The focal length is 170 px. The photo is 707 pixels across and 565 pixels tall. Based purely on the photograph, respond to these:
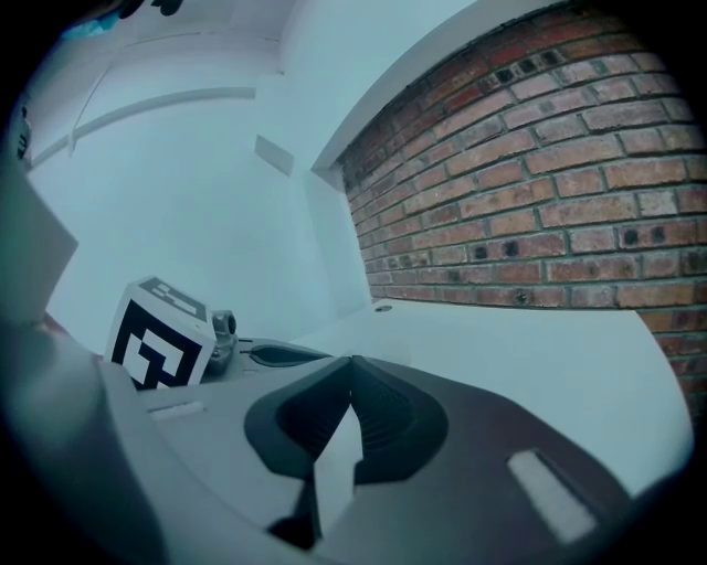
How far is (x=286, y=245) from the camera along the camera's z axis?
0.774 meters

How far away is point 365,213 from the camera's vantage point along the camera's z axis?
0.707 m

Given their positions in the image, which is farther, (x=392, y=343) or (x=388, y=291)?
(x=388, y=291)

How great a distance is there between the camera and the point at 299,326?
2.600 ft

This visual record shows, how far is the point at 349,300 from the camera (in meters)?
0.789

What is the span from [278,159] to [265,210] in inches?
10.99

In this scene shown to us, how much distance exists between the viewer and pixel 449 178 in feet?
1.263

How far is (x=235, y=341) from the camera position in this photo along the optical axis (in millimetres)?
135

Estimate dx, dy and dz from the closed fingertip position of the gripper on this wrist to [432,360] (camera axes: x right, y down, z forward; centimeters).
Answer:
(15.3, 9.7, 17.0)

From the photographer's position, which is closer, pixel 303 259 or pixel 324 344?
pixel 324 344

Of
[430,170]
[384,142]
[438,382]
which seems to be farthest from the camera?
[384,142]

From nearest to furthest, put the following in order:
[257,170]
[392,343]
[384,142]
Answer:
[392,343]
[384,142]
[257,170]

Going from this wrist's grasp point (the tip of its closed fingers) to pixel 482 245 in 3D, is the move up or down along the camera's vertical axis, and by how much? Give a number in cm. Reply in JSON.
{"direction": "up", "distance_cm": 14.3}

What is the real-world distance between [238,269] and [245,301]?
14.9 cm

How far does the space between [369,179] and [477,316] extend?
625 millimetres

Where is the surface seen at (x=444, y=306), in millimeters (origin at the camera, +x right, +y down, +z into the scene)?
(287, 83, 488)

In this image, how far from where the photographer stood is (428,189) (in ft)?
1.465

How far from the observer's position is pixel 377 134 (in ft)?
1.695

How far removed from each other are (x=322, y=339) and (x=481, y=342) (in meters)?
0.413

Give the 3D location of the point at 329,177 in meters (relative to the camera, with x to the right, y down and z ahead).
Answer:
(-0.120, -0.512, 0.748)

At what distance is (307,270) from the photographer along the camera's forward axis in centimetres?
81.5

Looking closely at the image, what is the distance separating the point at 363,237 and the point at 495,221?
0.529 metres

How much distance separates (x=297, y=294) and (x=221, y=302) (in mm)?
355

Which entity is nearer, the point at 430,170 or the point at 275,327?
the point at 430,170

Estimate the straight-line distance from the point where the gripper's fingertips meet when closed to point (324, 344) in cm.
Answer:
37.5

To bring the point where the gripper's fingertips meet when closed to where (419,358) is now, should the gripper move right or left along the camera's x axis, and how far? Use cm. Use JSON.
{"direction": "right", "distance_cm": 13.4}

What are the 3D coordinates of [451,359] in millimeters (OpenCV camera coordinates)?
(177, 144, 262)
